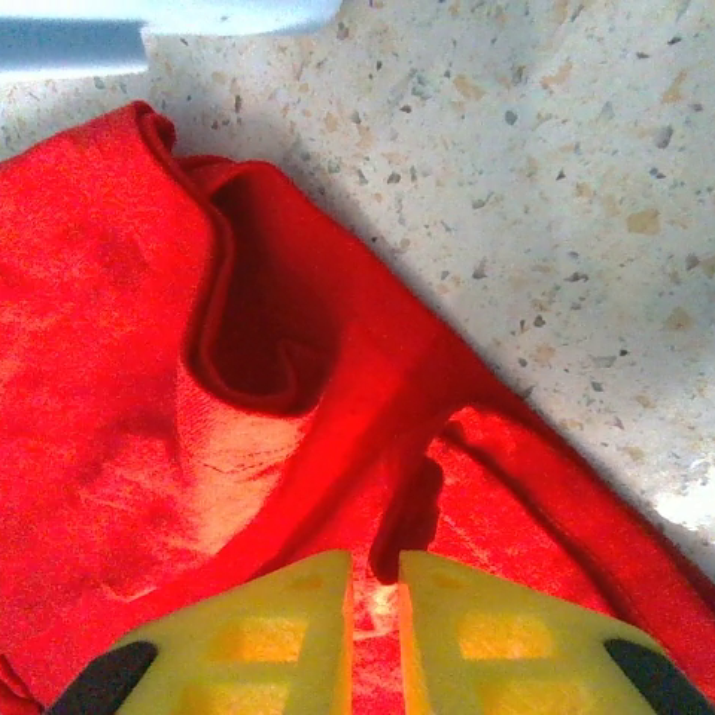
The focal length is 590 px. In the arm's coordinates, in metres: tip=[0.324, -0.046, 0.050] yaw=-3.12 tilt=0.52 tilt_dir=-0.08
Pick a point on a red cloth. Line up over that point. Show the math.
Red cloth: at (180, 393)
Where the gripper would land: (458, 470)
Error right in the image ≈ -0.043 m
Error up in the image ≈ 0.022 m
Image right, in the arm's axes = (cos(yaw), sin(yaw)) = (cos(-3.12), sin(-3.12)) = (-1.000, -0.022)
Image up, in the arm's axes = (-sin(yaw), cos(yaw)) = (0.022, -1.000)
Move = error right × image right + error up × image up = -0.043 × (-1.000, -0.022) + 0.022 × (0.022, -1.000) = (0.043, -0.021) m
Goal = tip + move = (0.324, -0.046) + (0.043, -0.021) = (0.367, -0.067) m
Distance to move = √(0.043² + (-0.021)²) = 0.048 m
Lined up before the move (within 0.02 m)? 0.048 ≥ 0.02, so no
